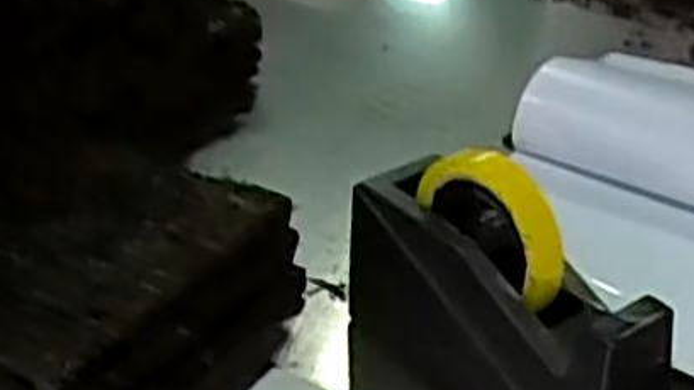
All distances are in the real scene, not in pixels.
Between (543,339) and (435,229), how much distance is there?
0.086 metres

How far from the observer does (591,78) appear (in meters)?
0.848

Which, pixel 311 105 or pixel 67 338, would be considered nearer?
pixel 67 338

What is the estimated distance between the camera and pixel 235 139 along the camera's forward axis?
914 mm

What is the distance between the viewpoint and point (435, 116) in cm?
103.0

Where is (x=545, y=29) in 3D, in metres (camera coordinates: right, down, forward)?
(0.197, -0.164, 1.121)

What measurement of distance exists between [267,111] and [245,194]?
28.1 centimetres

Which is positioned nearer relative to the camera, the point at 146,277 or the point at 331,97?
the point at 146,277

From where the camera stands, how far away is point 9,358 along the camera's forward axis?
1.854 feet

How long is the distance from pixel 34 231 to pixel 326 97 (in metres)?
0.396

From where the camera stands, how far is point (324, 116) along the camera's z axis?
1.005 m

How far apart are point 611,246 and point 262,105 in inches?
12.87

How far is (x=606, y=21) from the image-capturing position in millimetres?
1114

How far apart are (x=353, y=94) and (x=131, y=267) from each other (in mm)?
443

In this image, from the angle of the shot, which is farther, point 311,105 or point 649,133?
point 311,105

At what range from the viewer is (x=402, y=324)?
0.632 meters

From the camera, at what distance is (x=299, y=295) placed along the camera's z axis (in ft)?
2.309

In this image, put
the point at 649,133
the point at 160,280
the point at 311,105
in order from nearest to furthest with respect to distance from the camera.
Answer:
the point at 160,280
the point at 649,133
the point at 311,105

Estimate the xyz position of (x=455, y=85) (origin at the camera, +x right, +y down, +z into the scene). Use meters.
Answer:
(0.100, -0.101, 1.044)

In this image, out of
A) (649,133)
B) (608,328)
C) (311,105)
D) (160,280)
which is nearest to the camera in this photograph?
(608,328)

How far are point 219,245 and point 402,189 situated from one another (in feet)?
0.354

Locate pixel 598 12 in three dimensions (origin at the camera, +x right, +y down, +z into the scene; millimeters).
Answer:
(249, -181, 1116)

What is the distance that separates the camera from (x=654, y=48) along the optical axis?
101.0 cm
